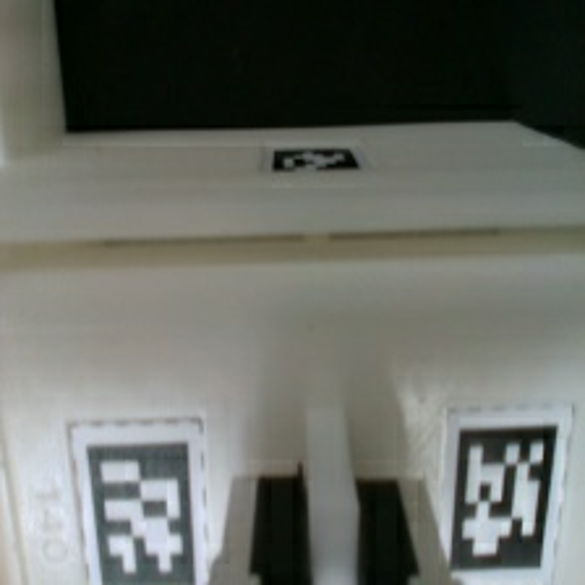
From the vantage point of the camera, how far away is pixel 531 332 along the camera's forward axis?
0.079 metres

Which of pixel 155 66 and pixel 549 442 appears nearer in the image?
pixel 549 442

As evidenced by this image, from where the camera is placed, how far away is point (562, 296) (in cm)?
7.8

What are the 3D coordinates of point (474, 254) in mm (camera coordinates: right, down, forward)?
(31, -3, 72)

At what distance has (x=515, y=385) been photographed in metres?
0.081

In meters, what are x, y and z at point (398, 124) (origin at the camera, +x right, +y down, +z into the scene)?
(0.031, -0.028, 0.126)

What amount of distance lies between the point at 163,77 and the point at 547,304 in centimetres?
10.3

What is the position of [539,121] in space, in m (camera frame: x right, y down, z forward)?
(0.075, -0.029, 0.128)

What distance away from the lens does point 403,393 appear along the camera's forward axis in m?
0.072

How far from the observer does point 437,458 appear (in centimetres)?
7.4

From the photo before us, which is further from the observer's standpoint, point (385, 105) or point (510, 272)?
point (385, 105)

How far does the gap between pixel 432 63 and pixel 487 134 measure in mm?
29

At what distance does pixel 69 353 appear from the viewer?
0.229ft

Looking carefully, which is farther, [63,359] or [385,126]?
[385,126]

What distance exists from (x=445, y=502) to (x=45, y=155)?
9.6 centimetres

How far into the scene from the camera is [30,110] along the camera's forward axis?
9.7cm

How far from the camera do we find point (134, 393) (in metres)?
0.071

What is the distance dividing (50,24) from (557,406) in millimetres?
136

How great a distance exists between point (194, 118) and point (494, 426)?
0.093 m

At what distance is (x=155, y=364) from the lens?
7.0cm

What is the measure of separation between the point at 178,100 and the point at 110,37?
2.1 cm
